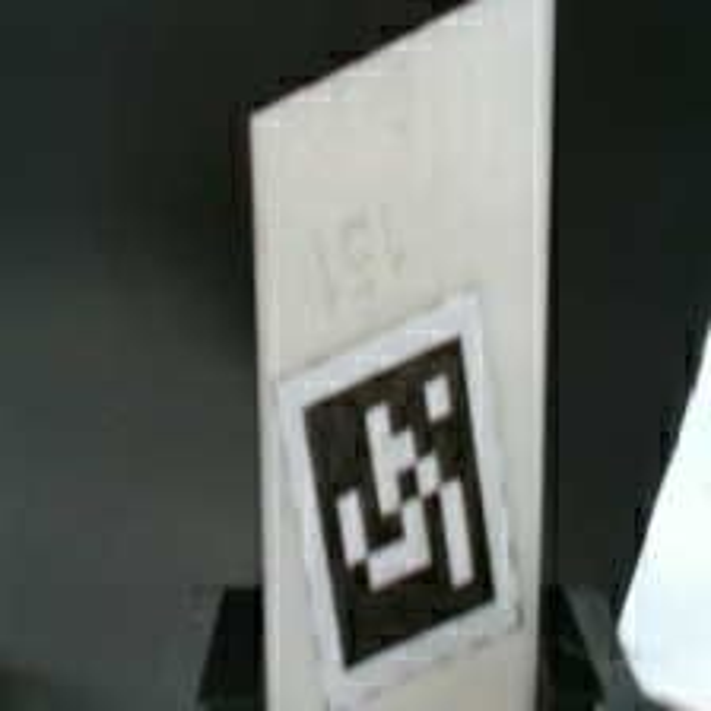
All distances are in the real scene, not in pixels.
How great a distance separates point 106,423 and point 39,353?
15 mm

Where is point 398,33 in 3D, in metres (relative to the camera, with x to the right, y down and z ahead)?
(0.008, -0.037, 0.104)

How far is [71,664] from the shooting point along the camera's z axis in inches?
4.71

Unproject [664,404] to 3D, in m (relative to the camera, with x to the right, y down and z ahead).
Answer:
(0.077, 0.008, 0.127)

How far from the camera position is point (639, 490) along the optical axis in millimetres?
131

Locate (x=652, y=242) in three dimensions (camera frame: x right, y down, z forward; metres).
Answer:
(0.069, -0.014, 0.119)

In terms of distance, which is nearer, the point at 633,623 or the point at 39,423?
the point at 39,423

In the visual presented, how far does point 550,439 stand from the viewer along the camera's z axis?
125mm

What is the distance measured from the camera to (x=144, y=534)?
11.6 cm

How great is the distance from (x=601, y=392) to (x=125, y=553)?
0.116 m

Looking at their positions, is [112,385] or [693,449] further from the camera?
[693,449]

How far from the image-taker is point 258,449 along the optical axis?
0.380 feet

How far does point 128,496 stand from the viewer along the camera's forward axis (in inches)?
4.50

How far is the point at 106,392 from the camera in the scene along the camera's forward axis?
11.0cm

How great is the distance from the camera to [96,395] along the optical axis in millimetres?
109

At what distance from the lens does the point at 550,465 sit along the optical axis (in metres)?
0.126

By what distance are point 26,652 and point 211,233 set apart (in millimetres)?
72

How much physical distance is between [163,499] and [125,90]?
51 millimetres

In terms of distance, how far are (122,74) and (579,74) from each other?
3.76 inches

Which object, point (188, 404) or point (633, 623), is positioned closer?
point (188, 404)
